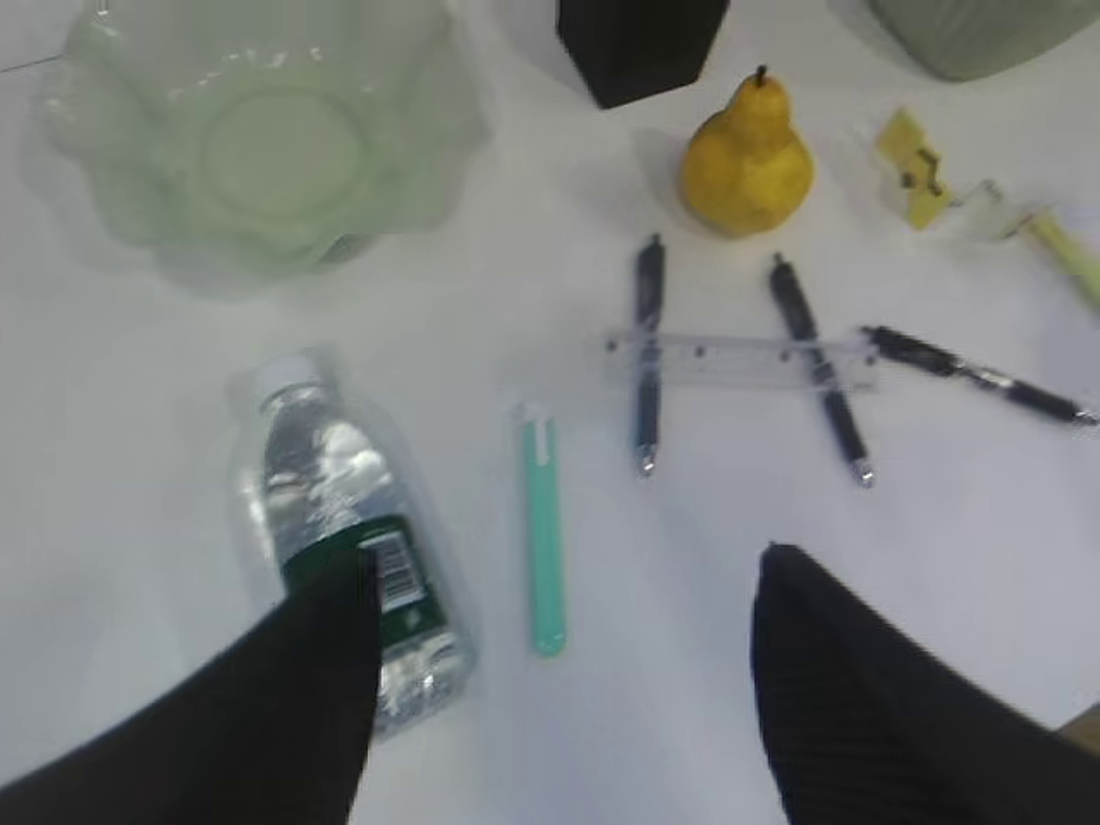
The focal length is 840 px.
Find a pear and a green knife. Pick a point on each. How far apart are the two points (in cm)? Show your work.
Pear: pixel (746, 160), depth ≈ 46.3 cm
Green knife: pixel (543, 530), depth ≈ 42.4 cm
Offset across the image ≈ 22.4 cm
Depth offset = 46.3 − 42.4 = 3.9 cm
Distance = √(offset across the image² + depth offset²) = √(22.4² + 3.9²) = 22.7 cm
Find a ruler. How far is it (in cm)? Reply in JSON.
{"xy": [739, 360], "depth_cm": 47.6}
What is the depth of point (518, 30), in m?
0.557
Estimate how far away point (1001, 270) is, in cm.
52.9
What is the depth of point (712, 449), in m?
0.458
